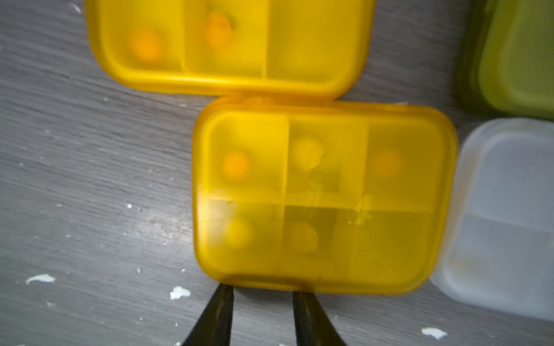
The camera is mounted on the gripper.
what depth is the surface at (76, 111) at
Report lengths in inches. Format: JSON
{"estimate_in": 3}
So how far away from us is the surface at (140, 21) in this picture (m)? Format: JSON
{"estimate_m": 0.06}
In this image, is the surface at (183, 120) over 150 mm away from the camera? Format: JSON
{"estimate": false}
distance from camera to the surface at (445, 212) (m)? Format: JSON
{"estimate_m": 0.07}
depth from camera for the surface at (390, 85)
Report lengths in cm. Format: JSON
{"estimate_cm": 8}
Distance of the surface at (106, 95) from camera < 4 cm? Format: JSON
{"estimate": false}
